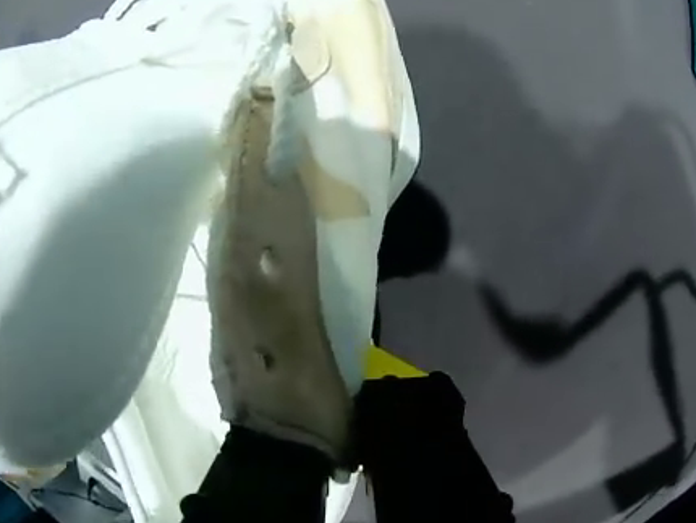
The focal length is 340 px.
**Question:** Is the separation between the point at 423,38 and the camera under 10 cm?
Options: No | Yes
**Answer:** No

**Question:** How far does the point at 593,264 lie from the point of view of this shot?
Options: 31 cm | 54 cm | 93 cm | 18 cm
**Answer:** 18 cm

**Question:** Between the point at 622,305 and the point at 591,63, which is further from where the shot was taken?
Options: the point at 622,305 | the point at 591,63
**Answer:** the point at 622,305

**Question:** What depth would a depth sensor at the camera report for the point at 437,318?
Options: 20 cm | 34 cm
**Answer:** 20 cm

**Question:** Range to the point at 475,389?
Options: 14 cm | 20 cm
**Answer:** 20 cm

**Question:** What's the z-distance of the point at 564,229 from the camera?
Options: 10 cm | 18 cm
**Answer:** 18 cm

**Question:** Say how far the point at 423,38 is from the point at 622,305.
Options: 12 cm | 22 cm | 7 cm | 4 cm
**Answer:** 22 cm

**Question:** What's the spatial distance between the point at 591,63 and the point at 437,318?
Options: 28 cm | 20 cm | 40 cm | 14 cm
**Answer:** 20 cm

